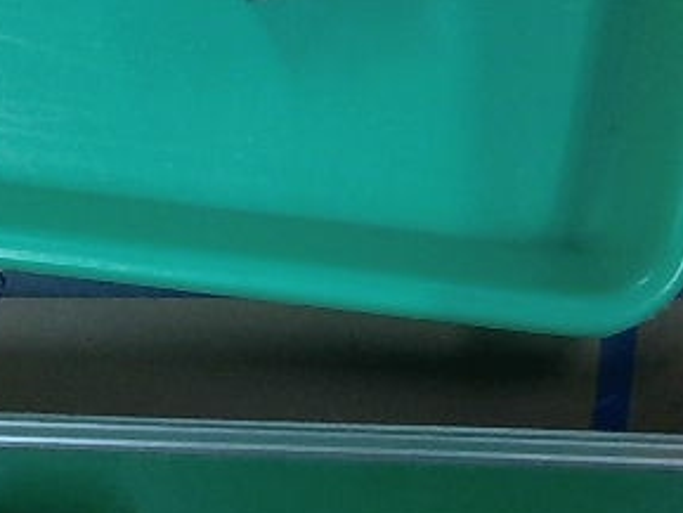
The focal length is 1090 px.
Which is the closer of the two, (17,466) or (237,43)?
(17,466)

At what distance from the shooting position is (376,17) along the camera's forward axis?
0.31 meters

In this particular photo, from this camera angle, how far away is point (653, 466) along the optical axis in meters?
0.26

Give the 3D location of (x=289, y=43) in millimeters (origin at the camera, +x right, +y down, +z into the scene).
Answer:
(-15, -58, 308)

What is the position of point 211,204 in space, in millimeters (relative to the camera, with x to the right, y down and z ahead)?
(-37, -15, 311)

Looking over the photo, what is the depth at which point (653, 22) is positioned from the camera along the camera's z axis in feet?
1.00

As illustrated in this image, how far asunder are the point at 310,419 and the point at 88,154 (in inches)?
3.95

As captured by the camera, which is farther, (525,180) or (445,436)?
(525,180)

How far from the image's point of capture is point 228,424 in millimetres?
267

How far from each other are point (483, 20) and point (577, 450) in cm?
12.1

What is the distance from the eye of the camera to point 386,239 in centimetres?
30.9

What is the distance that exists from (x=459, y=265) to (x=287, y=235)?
48 mm

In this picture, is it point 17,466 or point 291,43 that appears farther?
point 291,43

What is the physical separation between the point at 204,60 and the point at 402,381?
0.11 meters

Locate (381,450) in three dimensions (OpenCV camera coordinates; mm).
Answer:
(9, 45, 254)

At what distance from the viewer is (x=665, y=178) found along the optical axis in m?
0.30

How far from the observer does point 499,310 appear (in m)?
0.29

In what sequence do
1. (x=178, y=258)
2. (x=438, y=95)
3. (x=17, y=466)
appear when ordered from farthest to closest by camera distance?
(x=438, y=95), (x=178, y=258), (x=17, y=466)

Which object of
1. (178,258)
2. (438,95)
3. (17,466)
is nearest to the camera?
(17,466)

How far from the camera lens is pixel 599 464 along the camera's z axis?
0.26 meters

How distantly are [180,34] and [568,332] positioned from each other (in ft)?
0.43

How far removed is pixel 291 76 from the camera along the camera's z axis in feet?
1.01
